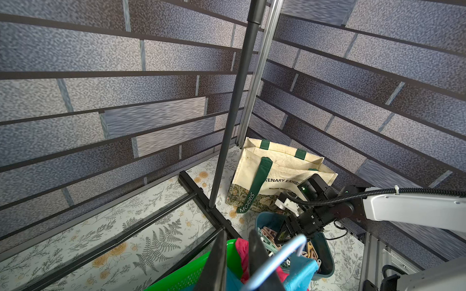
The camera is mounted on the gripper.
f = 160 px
(1) up/down in my cam frame to face the green basket located at (185, 277)
Answer in a sentence.
Solution: To point right at the green basket located at (185, 277), the image-frame shift for the gripper is down.
(2) Tell me whether the dark green strap located at (266, 162) sits left of the fingers. (Y/N)
Solution: N
(3) How far ahead, along the approach direction, is the dark green strap located at (266, 162) from the gripper fingers (inches)? Answer in a sentence.
Solution: In the pointing direction, the distance still to close between the jaws and the dark green strap located at (266, 162) is 15.2 inches.
